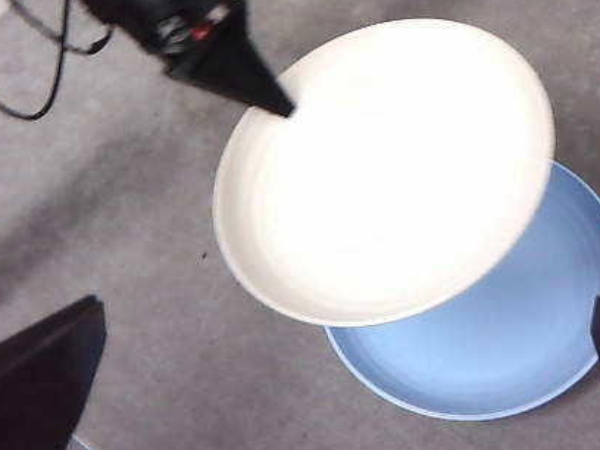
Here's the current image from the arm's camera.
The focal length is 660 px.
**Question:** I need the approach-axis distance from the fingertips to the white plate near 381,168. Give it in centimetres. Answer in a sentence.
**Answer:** The remaining forward travel before the fingers are even with the white plate near 381,168 is 25.7 cm.

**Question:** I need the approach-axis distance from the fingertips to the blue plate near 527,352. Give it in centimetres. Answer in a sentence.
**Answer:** The remaining forward travel before the fingers are even with the blue plate near 527,352 is 23.5 cm.

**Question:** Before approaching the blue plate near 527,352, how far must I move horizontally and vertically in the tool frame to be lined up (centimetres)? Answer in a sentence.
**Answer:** The sideways and vertical offset from the gripper's axis to the blue plate near 527,352 is 11.0 cm right and 18.9 cm down.

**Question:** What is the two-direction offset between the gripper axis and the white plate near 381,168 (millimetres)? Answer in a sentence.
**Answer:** The in-plane displacement from the gripper axis to the white plate near 381,168 amounts to 19 mm right and 76 mm down.

